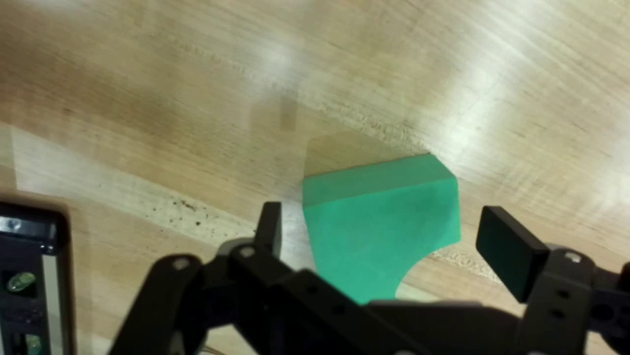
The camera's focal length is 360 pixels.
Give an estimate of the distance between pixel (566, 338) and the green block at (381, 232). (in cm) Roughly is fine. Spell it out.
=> Eleven centimetres
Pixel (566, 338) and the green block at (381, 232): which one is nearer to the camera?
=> Pixel (566, 338)
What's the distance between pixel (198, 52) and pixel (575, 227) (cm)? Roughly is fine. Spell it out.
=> Twenty-four centimetres
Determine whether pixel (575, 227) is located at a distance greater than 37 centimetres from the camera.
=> No
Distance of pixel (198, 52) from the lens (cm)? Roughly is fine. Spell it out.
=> Eighteen centimetres
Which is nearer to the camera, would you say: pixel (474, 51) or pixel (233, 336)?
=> Pixel (474, 51)
